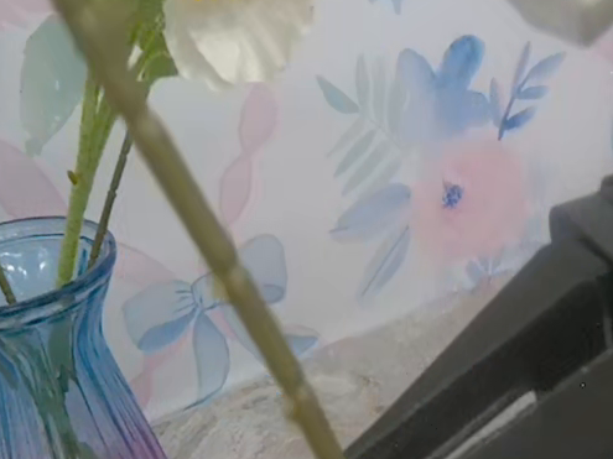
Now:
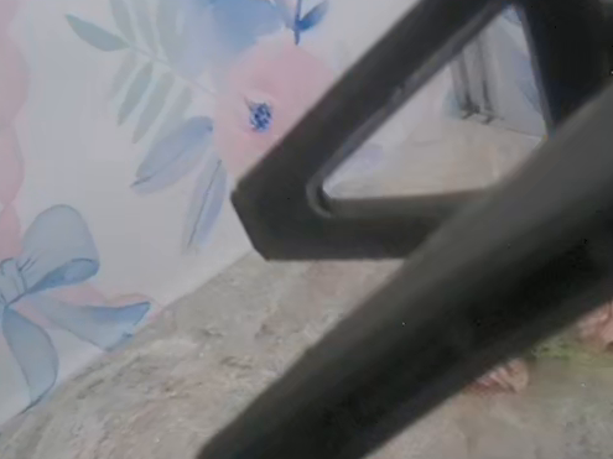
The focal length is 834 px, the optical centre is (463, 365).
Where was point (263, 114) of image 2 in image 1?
[454, 195]
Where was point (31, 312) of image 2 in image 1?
[219, 321]
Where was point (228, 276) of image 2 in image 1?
[391, 330]
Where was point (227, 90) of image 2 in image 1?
[430, 168]
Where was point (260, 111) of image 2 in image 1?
[452, 192]
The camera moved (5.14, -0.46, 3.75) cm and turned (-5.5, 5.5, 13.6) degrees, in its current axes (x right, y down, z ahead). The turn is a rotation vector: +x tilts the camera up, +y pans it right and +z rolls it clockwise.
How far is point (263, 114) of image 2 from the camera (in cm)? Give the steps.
In image 1: (454, 195)
Lens distortion: small, but non-square pixels can throw off triangulation
Depth by eye ≈ 75.1 cm
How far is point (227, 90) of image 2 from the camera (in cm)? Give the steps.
In image 1: (430, 168)
Lens distortion: small, but non-square pixels can throw off triangulation
Depth by eye ≈ 71.9 cm
